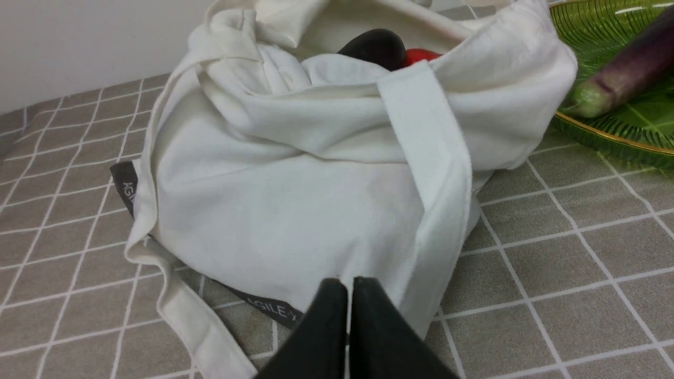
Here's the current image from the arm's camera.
Give me the range from the camera to the grey label at column 268, row 308. In cm, please. A rough figure will do.
Answer:
Approximately 28 cm.
Check whether the distance from the camera to the spot at column 529, row 78 is below 44 cm. Return a boolean.
Answer:
true
Depth of the spot at column 474, row 241 minus depth of the spot at column 456, row 332? In cm, please. A rough figure will do.
Answer:
Looks like 5 cm.
How far away from the viewer does the spot at column 497, row 224 sit? In cm, please. A rough figure will do.
Answer:
I'd estimate 31 cm.
Does the camera see the spot at column 49, row 126 at a greater distance than the spot at column 356, row 305? Return a boolean.
Answer:
true
Estimate how far from the lens the spot at column 587, row 197 is. In cm, please. A rough figure will do.
Answer:
Close to 32 cm.
If you measured straight from the grey label at column 268, row 308 to the spot at column 356, row 305 with a ruler, what would you get? In cm, please. A rough figure will do.
Answer:
About 19 cm, straight-line.
